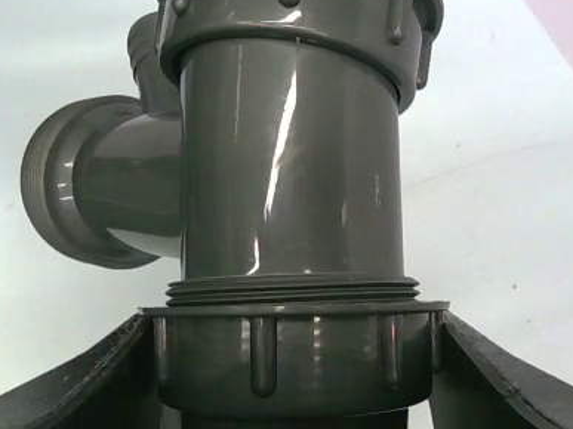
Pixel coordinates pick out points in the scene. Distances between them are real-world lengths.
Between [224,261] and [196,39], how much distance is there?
1.94 inches

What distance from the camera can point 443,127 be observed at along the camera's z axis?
1.903 feet

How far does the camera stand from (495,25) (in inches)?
26.56

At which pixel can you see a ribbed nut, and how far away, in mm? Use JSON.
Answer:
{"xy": [289, 355], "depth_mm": 108}

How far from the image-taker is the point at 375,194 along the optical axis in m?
0.127

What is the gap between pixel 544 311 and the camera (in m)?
0.500

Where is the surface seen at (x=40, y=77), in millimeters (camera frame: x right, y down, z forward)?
(-210, -117, 509)

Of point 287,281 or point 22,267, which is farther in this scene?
point 22,267

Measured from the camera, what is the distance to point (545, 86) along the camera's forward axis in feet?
2.108

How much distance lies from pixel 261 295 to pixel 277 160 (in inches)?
1.11

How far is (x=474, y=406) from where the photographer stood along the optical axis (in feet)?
0.338

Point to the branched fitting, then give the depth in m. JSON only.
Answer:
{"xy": [289, 148], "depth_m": 0.121}

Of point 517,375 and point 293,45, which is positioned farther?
point 293,45

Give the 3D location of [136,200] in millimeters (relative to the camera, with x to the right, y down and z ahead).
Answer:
(-44, -4, 174)

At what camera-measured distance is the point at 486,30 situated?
0.667 meters

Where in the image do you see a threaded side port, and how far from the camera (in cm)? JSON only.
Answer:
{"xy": [96, 187], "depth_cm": 18.5}

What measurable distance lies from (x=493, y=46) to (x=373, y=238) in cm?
60.4

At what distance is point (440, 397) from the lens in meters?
0.127

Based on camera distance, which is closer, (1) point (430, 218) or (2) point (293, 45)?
(2) point (293, 45)
